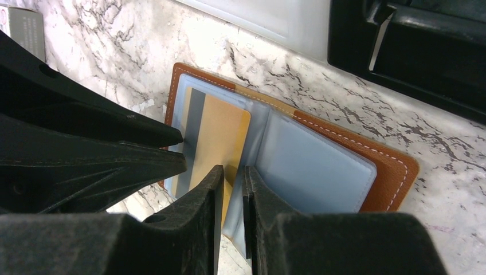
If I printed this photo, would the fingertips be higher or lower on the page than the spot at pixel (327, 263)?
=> higher
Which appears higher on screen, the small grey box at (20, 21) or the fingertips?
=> the small grey box at (20, 21)
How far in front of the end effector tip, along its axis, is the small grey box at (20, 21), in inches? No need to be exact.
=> ~9 inches
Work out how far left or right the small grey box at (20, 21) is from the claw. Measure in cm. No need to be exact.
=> left by 27 centimetres
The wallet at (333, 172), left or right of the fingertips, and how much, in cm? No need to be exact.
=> right by 5 centimetres
